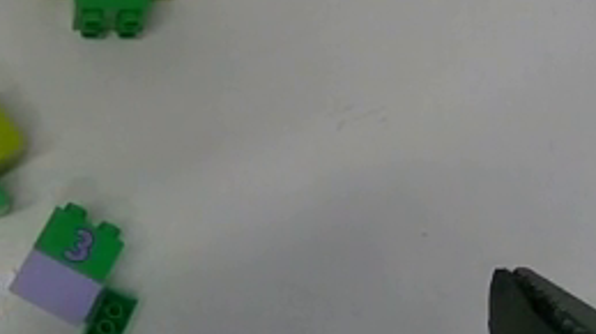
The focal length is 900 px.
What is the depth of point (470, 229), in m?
0.438
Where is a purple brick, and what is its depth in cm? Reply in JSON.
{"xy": [49, 284], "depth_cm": 35.6}
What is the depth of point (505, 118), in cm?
45.1
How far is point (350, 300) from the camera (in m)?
0.418
